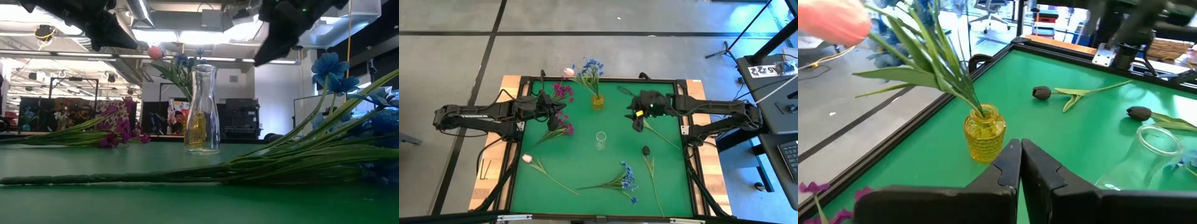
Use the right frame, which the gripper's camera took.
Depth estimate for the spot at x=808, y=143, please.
1.452 m

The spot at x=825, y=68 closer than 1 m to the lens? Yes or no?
no

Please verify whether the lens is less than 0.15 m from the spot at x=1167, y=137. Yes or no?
no

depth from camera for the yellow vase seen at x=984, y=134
0.325 m

